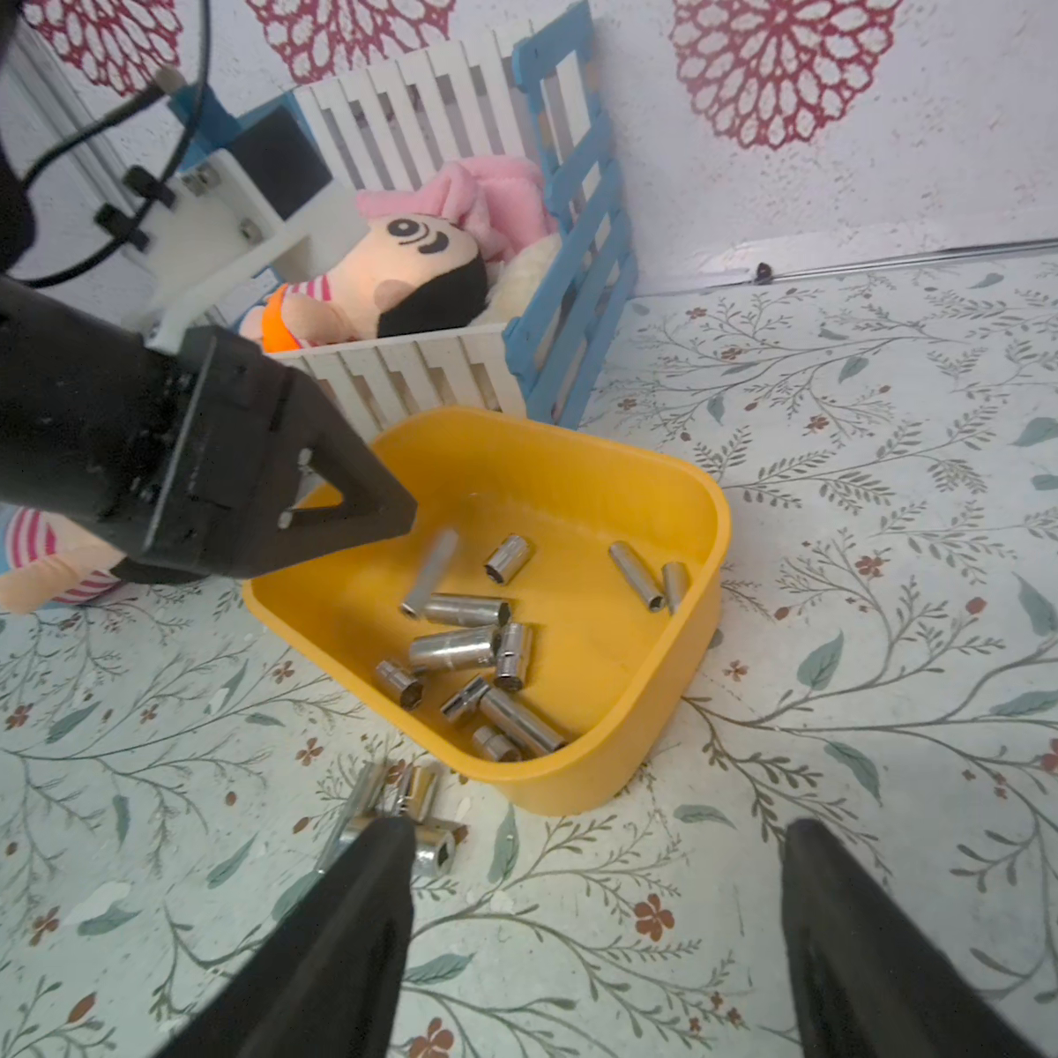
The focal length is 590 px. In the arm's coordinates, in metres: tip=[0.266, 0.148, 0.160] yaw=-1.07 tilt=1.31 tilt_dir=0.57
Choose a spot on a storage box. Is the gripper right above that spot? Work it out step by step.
Storage box: at (497, 475)
Going straight down, the gripper lands at: (710, 1043)
Offset right in the picture ~ -0.097 m
Offset up in the picture ~ 0.270 m
Picture right, in the arm's axes = (cos(yaw), sin(yaw)) = (cos(-1.07), sin(-1.07)) = (0.480, -0.877)
Picture up, in the arm's axes = (-sin(yaw), cos(yaw)) = (0.877, 0.480)
Move = offset right * picture right + offset up * picture up = -0.097 * (0.480, -0.877) + 0.270 * (0.877, 0.480) = (0.190, 0.215) m
Goal = tip + move = (0.266, 0.148) + (0.190, 0.215) = (0.456, 0.363) m
Length of the move = sqrt(0.190**2 + 0.215**2) = 0.287 m
Lined up (within 0.02 m)? 0.287 >= 0.02, so no
